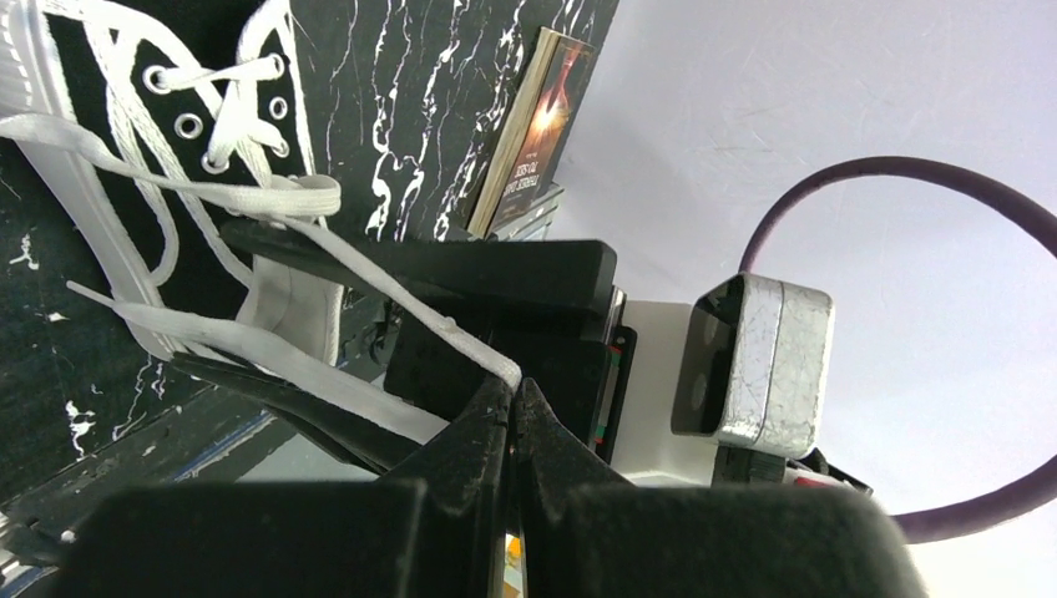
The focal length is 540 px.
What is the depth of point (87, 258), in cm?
22.7
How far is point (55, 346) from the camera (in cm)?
23.5
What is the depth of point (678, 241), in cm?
73.6
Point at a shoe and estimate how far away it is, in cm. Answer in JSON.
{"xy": [156, 81], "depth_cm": 16.9}
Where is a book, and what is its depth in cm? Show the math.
Location: (537, 125)
Edges: (498, 227), (571, 38)
Apparent size = sqrt((571 - 498)^2 + (227 - 38)^2) = 203 px
True size ≈ 21.1 cm
Depth = focal length * true size / apparent size = 540 * 21.1 / 203 = 56.1 cm
